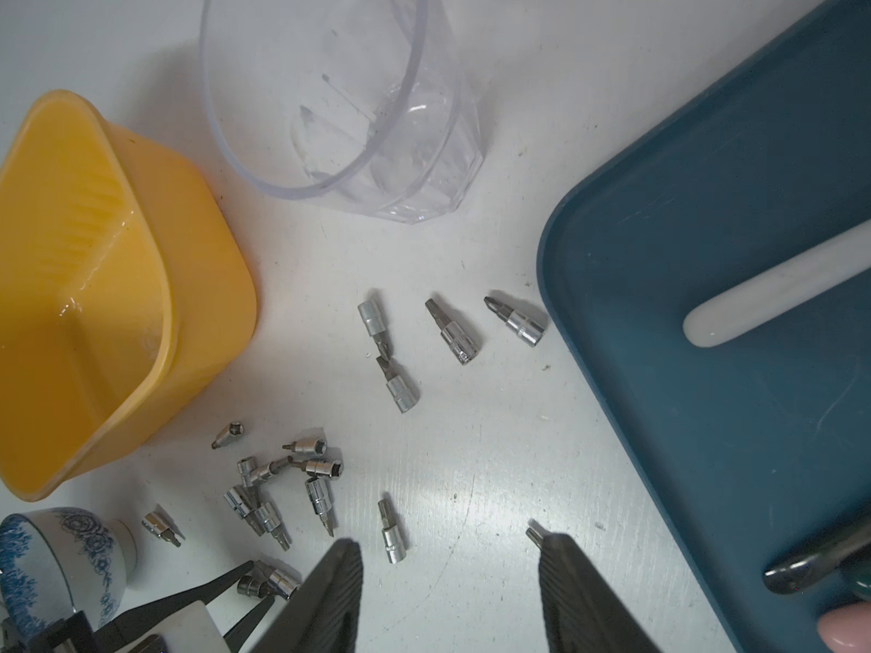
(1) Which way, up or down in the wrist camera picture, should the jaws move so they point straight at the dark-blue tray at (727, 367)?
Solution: Up
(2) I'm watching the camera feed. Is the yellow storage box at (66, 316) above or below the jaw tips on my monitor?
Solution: Above
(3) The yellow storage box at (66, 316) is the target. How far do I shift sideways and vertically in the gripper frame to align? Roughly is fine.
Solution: Left by 0.30 meters / down by 0.04 meters
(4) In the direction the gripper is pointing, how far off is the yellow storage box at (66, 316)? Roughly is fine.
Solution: 0.22 meters
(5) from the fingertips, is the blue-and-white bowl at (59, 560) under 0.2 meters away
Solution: No
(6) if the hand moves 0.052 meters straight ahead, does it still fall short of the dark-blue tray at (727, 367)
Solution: Yes
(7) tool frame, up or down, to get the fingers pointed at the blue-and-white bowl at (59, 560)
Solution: Down
